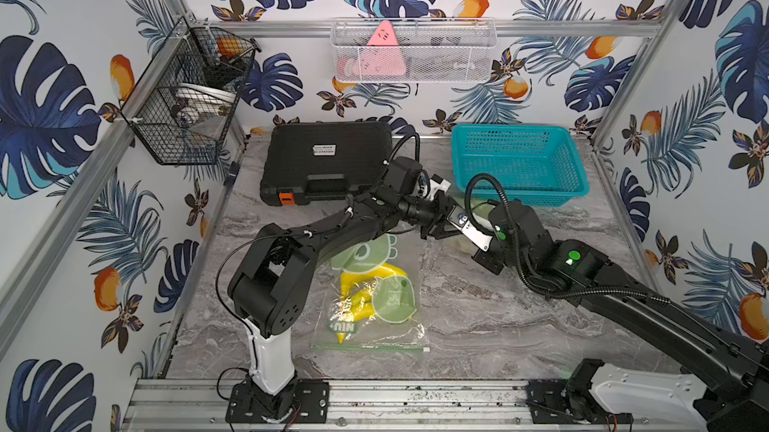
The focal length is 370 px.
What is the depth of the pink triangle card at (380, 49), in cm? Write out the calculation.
Edges: (380, 22), (380, 76)
Actual span ≈ 12.8 cm
Span in the image = 76 - 22 = 54 px
Distance = focal length · actual span / span in the image = 370 · 12.8 / 54 = 87.7 cm
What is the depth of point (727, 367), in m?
0.413
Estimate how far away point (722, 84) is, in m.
0.783
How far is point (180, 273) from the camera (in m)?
0.948
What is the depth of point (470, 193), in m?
0.603
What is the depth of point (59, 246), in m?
0.563
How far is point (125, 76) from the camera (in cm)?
75.5
